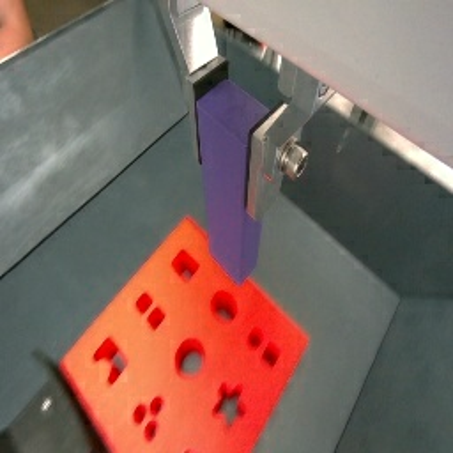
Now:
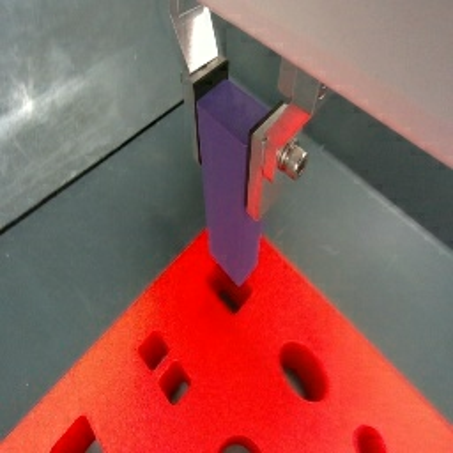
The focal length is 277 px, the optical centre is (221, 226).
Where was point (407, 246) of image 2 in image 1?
[305, 232]
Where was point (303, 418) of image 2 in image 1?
[224, 328]
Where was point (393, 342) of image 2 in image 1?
[289, 290]
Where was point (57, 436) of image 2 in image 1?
[95, 347]
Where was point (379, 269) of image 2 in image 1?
[285, 248]
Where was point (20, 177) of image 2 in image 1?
[50, 206]
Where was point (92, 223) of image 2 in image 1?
[100, 233]
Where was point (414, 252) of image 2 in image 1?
[309, 235]
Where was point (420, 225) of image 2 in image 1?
[314, 217]
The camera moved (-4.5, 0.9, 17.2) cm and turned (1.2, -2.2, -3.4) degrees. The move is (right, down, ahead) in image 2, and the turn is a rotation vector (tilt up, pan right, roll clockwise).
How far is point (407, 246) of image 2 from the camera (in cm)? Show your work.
In image 1: (305, 232)
Lens distortion: small
With the camera's turn undone = (305, 232) rotated by (-1.2, 2.2, 3.4) degrees = (316, 243)
Disparity in x = 316 − 407 = -91 px
Pixels from centre = 316 − 221 = 95 px
Depth = (focal length × move right − pixels from centre × move ahead) ÷ disparity = (277 × (-4.5) − 95 × 17.2) ÷ (-91) = (-1246.5 − 1634) ÷ (-91) = -2880.5 ÷ (-91) = 31.7 cm
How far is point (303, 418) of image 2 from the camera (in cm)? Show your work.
In image 1: (224, 328)
Lens distortion: small, but non-square pixels can throw off triangulation
Estimated depth ≈ 18.8 cm
